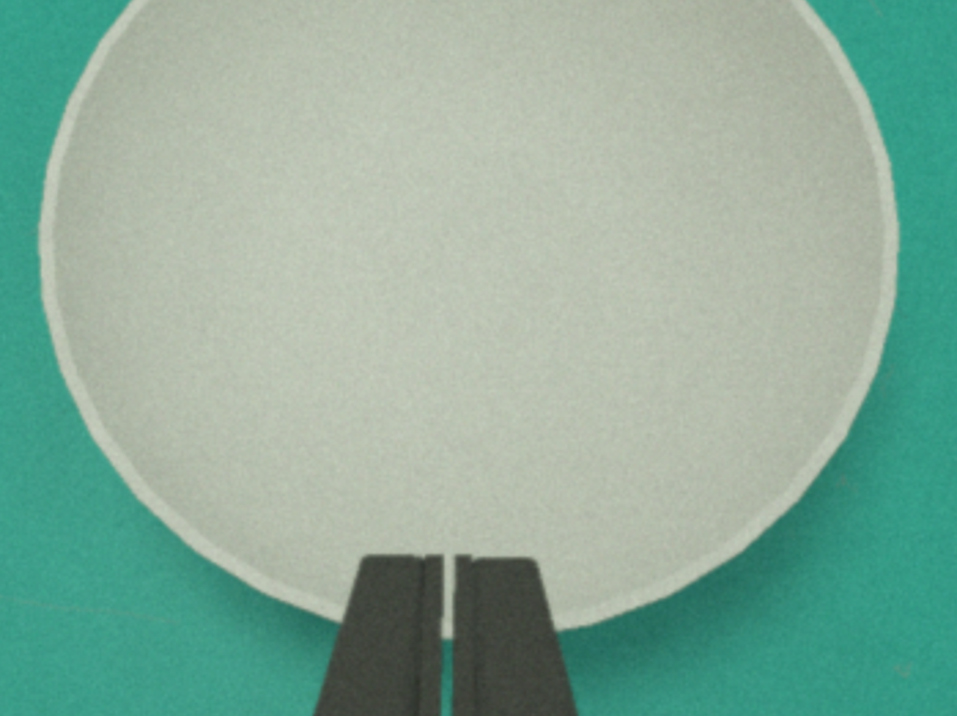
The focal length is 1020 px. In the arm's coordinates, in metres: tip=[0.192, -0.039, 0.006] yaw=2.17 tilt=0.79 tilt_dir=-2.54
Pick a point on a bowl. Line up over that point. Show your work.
Bowl: at (470, 234)
Where the gripper would land if it went straight down: (453, 616)
Offset right in the image ~ 0.003 m
Offset up in the image ~ 0.108 m
Image right, in the arm's axes = (cos(yaw), sin(yaw)) = (cos(2.17), sin(2.17)) = (-0.564, 0.826)
Image up, in the arm's axes = (-sin(yaw), cos(yaw)) = (-0.826, -0.564)
Move = offset right * image right + offset up * image up = 0.003 * (-0.564, 0.826) + 0.108 * (-0.826, -0.564) = (-0.091, -0.058) m
Goal = tip + move = (0.192, -0.039) + (-0.091, -0.058) = (0.101, -0.097) m
Length of the move = sqrt((-0.091)**2 + (-0.058)**2) = 0.108 m
Lined up to begin with (within 0.02 m)? 0.108 >= 0.02, so no
